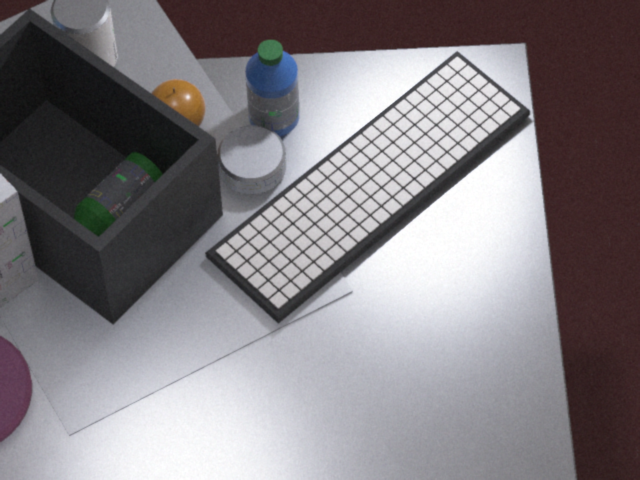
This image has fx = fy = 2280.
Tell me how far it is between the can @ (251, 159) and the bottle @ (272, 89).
0.3 ft
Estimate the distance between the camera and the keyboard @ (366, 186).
9.2 ft
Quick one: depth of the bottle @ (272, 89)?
9.2 ft
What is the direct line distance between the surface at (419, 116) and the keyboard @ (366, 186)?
0.4 ft
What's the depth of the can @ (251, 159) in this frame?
9.2 ft
